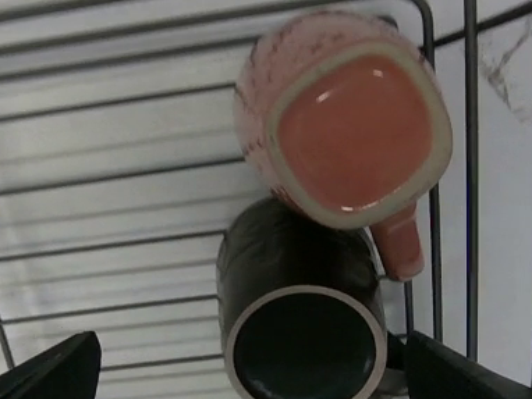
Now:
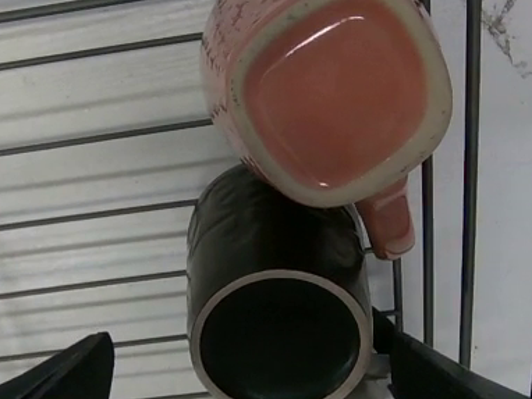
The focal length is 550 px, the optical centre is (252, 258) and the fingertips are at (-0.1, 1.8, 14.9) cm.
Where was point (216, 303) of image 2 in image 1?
[248, 316]
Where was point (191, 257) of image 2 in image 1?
[222, 280]
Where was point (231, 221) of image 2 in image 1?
[259, 246]
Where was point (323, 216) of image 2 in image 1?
[342, 241]
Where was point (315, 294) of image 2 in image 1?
[335, 307]
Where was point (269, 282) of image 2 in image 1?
[294, 296]
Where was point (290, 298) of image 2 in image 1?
[313, 311]
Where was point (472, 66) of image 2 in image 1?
[471, 111]
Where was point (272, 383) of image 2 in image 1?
[297, 388]
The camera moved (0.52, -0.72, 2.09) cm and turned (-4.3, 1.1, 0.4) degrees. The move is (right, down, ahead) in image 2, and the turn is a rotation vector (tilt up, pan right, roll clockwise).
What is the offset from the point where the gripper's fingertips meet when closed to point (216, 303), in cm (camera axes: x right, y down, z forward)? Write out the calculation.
Match in image 1: (248, 316)
Lens distortion: small
Without the rotation = (248, 316) rotated by (4.3, -1.1, -0.4) degrees = (238, 275)
Disparity in y = 275 - 303 = -28 px
Pixels from centre = 275 - 258 = 17 px
Depth = (focal length * move down - pixels from centre * move ahead) / disparity = (550 * (-0.72) - 17 * 2.09) / (-28) = (-396 - 35.53) / (-28) = -431.53 / (-28) = 15.4 cm
Right of the camera = (x - centre x) * depth / focal length = (216 - 252) * 15.4 / 550 = -1.0 cm
Down from the camera = (y - centre y) * depth / focal length = (303 - 258) * 15.4 / 550 = 1.3 cm
Offset = (right, down, depth) - fingertips = (-1.0, 1.3, 15.4) - (-0.1, 1.8, 14.9) = (-0.9, -0.5, 0.5) cm
Would the fingertips close on that exact spot? maybe
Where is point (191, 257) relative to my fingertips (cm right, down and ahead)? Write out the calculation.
Match in image 1: (222, 280)
Lens distortion: small
Without the rotation = (222, 280) rotated by (4.3, -1.1, -0.4) degrees = (211, 239)
Disparity in x = 211 - 191 = 20 px
Pixels from centre = 211 - 252 = -41 px
Depth = (focal length * move right - pixels from centre * move ahead) / disparity = (550 * 0.52 - (-41) * 2.09) / 20 = (286 - (-85.69)) / 20 = 371.69 / 20 = 18.6 cm
Right of the camera = (x - centre x) * depth / focal length = (191 - 252) * 18.6 / 550 = -2.1 cm
Down from the camera = (y - centre y) * depth / focal length = (257 - 258) * 18.6 / 550 = 0.0 cm
Offset = (right, down, depth) - fingertips = (-2.1, 0.0, 18.6) - (-0.1, 1.8, 14.9) = (-2.0, -1.8, 3.7) cm
Would the fingertips close on that exact spot? no
